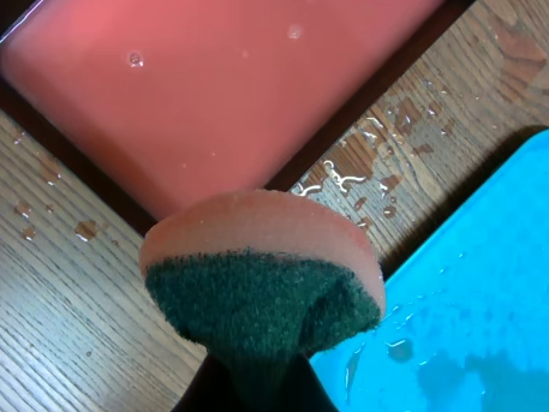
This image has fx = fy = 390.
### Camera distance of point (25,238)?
approximately 9.4 in

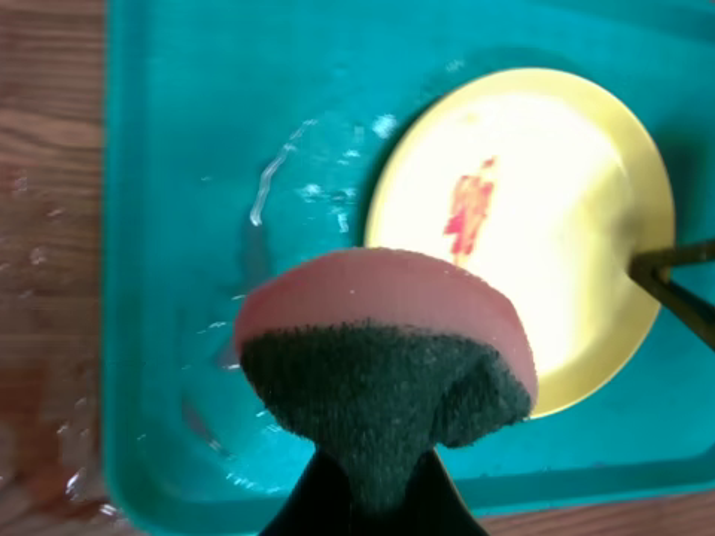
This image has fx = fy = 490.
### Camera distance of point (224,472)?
approximately 9.8 in

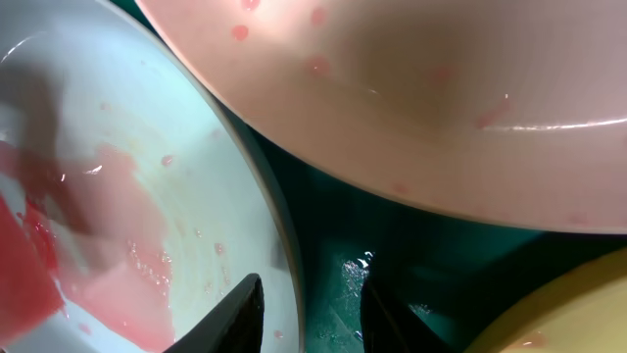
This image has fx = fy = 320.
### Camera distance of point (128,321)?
approximately 5.6 in

